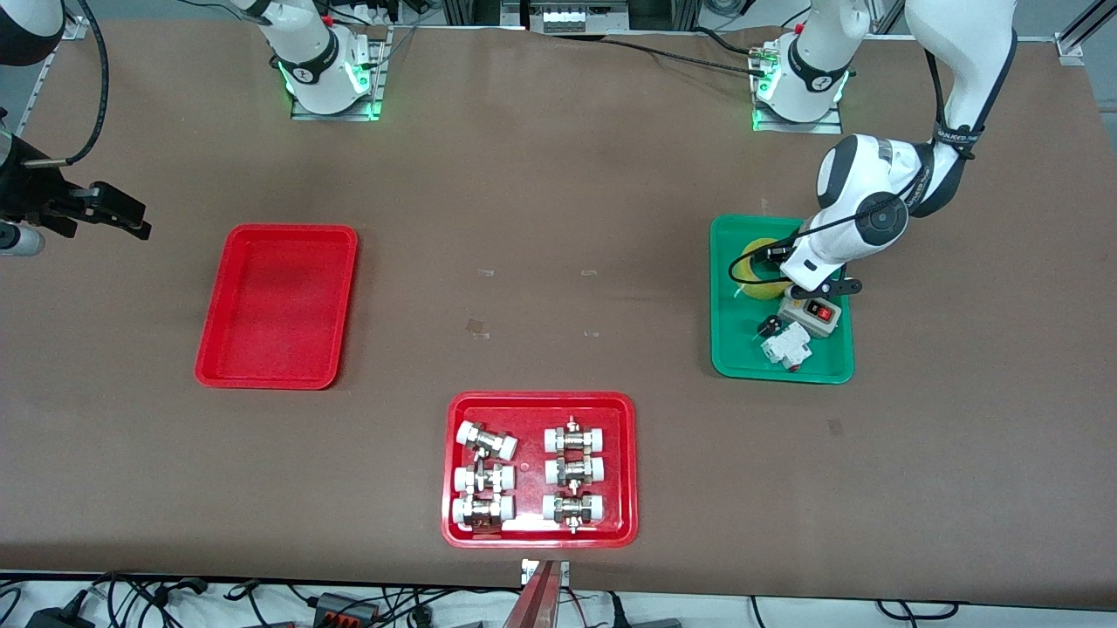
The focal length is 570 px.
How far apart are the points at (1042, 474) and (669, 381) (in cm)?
67.4
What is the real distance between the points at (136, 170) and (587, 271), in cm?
99.7
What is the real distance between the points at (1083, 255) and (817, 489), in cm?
75.7
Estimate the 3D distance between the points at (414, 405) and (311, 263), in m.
0.369
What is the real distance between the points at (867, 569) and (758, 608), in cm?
20.1
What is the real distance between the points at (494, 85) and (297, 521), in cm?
97.5
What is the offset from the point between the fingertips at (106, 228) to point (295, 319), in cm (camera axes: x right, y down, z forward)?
4.9, 11.7, 40.3
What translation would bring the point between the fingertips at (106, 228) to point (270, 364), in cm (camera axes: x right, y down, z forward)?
1.5, 20.1, 37.5
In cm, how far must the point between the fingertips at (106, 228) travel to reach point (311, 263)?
44.7
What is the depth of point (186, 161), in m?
1.233
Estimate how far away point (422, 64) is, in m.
1.314
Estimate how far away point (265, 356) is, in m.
1.088
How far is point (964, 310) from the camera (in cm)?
112.1
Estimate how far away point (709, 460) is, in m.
1.029
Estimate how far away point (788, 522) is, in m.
0.992
